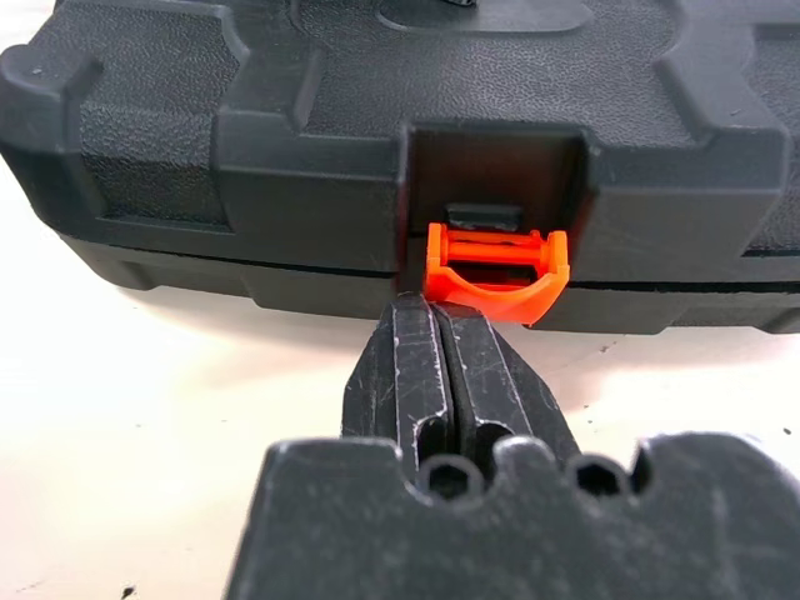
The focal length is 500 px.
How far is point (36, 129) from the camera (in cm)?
9.6
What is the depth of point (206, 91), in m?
0.099
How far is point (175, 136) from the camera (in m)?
0.094
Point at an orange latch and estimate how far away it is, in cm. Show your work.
Location: (520, 303)
Edge pixels: (427, 270), (568, 279)
Span in the image = √((568 − 427)² + (279 − 270)²) = 141 px
Physical span ≈ 2.7 cm
Distance from the camera = focal length × physical span / span in the image = 500 × 2.7 / 141 = 9.6 cm
